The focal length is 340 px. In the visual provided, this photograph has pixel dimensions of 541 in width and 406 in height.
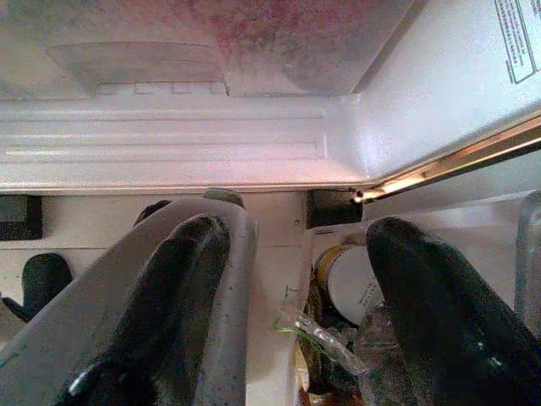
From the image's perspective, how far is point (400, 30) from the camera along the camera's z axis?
31.6 centimetres

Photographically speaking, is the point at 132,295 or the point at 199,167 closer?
the point at 132,295

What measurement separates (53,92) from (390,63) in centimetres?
41.2

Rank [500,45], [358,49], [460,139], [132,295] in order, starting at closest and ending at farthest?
[132,295] → [500,45] → [460,139] → [358,49]

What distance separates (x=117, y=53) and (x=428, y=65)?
0.309 meters

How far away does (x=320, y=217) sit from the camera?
1.661 feet

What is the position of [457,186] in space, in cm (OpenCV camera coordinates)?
(15.8, -1.3, 28.9)

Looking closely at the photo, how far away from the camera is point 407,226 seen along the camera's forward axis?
89 millimetres

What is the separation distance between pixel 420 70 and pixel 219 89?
9.41 inches

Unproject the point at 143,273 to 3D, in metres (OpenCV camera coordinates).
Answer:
(-0.027, 0.015, 0.071)

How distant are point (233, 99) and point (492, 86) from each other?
29.8 cm

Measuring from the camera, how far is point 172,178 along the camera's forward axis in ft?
1.454

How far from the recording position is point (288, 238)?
0.541 meters

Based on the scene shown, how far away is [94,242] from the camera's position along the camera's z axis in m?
0.537

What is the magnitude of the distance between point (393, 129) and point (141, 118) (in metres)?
0.315

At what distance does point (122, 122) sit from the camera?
44.2cm

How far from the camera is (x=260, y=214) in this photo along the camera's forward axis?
536 mm

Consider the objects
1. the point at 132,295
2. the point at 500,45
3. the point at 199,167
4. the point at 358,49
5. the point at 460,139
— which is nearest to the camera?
the point at 132,295

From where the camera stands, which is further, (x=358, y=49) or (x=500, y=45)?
(x=358, y=49)

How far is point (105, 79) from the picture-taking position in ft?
1.363

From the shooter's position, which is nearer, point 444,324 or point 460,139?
point 444,324

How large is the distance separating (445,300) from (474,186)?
0.784ft

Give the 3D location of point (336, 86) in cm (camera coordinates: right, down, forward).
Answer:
(8.1, -14.2, 42.1)
